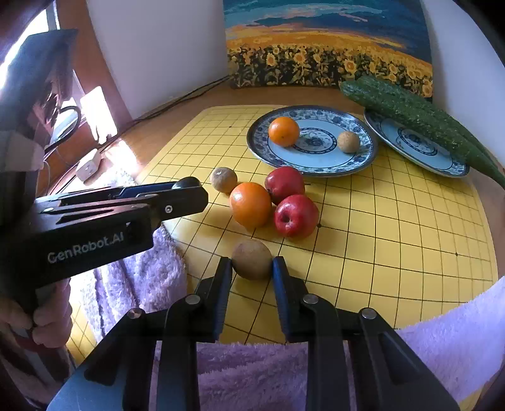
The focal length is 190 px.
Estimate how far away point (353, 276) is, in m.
0.116
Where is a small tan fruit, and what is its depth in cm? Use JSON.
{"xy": [348, 141], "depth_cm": 16.9}
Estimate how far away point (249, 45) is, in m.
0.317
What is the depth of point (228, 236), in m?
0.152
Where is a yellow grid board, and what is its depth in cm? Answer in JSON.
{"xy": [394, 228], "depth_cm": 12.9}
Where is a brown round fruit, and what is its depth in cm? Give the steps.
Position in the image: (251, 259)
Edge pixels: (250, 280), (253, 239)
Apparent size = sqrt((253 - 250)**2 + (280 - 239)**2) = 41 px
Physical size ~ 2.6 cm
Depth = focal length * physical size / apparent size = 190 * 2.6 / 41 = 12.0 cm
